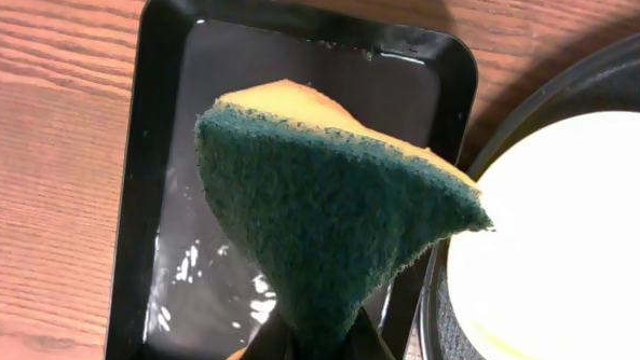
Estimate the true distance between the point at (95, 279) and the green-and-yellow sponge near (326, 207). (Unit: centimetres) -> 27.2
Now determine: the point at (460, 92) or the point at (54, 347), which is farther from the camera? -> point at (54, 347)
Next: the point at (95, 279) or the green-and-yellow sponge near (326, 207), which is closer to the camera? -> green-and-yellow sponge near (326, 207)
For this image, determine the depth of the rectangular tray near (294, 67). (Unit: centimetres) -> 23.3
What is the direct line distance between the rectangular tray near (294, 67) and the point at (378, 109) in centimetres? -> 6.2
What's the z-distance of the point at (159, 329) from the camera in centimetres? -> 26.2
How far is the point at (159, 329) located from the point at (54, 347) in centimetres? -> 8.9
camera to the point at (378, 109) distance pls
(Unit: centimetres) -> 23.4
